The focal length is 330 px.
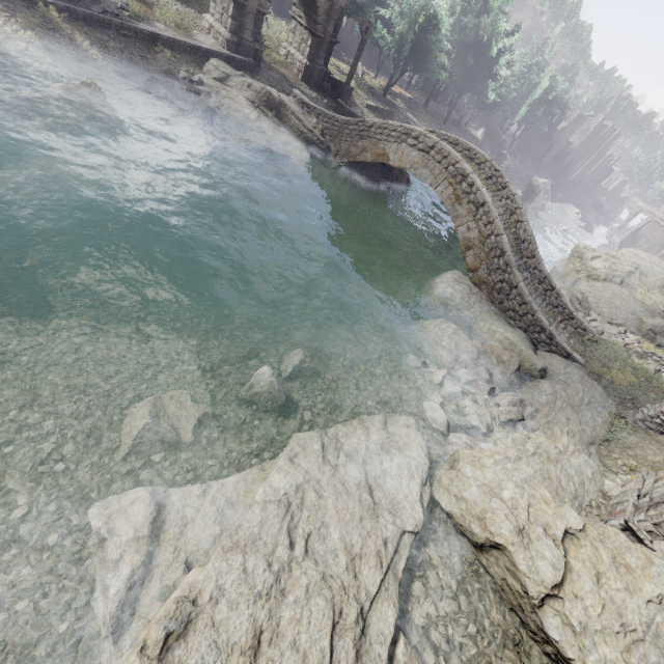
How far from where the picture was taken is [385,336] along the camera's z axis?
12.0 meters

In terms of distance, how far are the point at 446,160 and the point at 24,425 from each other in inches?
648

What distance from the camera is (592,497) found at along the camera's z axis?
29.2ft

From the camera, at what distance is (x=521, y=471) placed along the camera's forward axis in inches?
267

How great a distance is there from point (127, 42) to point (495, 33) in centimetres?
3861

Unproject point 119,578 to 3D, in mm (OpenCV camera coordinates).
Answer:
(-2943, 3418, 4605)

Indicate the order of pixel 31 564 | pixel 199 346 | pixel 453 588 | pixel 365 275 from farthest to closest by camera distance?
1. pixel 365 275
2. pixel 199 346
3. pixel 453 588
4. pixel 31 564

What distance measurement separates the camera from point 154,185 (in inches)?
484

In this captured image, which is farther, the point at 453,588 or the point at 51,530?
the point at 453,588

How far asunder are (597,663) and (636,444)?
28.2 ft

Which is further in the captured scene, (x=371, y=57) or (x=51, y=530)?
(x=371, y=57)

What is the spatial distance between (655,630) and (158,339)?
10.8 metres

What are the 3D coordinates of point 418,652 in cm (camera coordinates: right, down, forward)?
(141, 523, 542)

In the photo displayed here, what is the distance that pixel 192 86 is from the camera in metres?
15.7

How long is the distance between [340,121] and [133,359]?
52.8ft

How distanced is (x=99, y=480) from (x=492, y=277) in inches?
599

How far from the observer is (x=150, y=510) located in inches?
211

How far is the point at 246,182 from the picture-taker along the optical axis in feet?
50.5

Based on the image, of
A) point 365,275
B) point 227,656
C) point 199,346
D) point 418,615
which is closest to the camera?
point 227,656

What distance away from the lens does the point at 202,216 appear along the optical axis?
41.8ft

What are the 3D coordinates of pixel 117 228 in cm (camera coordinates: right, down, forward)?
(-681, -328, 1055)

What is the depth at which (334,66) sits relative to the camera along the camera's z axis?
30.5 metres

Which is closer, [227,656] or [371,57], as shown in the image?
[227,656]
